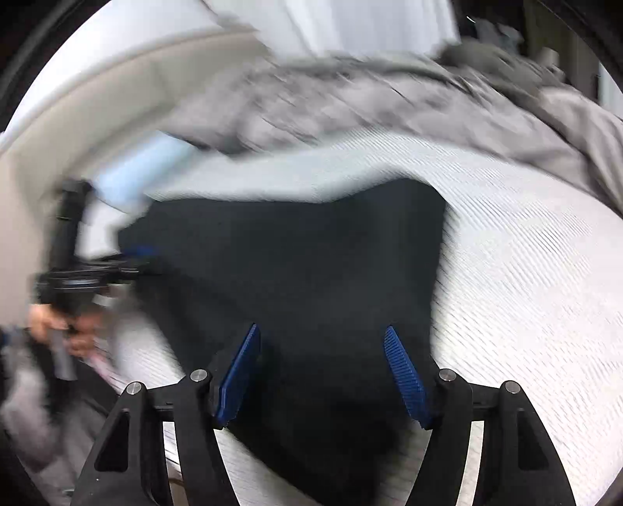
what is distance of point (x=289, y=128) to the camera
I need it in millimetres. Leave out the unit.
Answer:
552
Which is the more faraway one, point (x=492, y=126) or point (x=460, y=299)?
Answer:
point (x=492, y=126)
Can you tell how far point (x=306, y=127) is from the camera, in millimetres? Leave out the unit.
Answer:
549
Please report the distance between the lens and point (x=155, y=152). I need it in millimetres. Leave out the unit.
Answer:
661
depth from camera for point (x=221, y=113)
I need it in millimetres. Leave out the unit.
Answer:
652
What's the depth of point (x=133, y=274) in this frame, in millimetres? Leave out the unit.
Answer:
223
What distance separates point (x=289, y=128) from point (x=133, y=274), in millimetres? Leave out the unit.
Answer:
520
